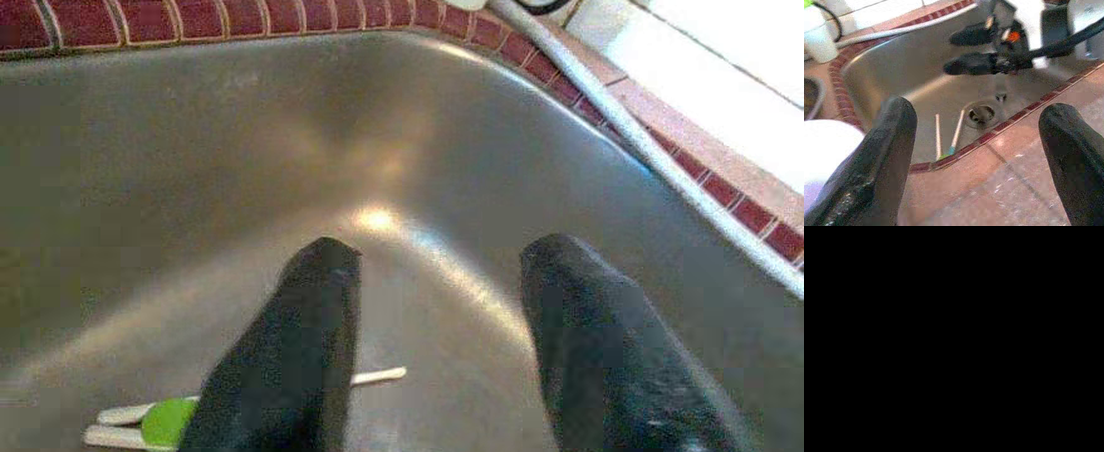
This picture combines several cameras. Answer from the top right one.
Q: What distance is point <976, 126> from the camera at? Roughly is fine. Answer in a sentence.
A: Its depth is about 426 mm.
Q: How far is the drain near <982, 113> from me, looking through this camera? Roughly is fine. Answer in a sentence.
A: It's roughly 450 mm from the lens.
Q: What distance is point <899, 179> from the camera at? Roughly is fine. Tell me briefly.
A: Roughly 80 mm.
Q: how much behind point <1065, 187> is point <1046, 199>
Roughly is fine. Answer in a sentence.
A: Depth difference is 63 mm.
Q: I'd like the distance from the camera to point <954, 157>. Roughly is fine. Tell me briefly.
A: 186 mm or so.
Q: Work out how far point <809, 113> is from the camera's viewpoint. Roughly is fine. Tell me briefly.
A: 239 mm.
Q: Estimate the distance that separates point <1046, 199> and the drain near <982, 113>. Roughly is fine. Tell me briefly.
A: approx 311 mm
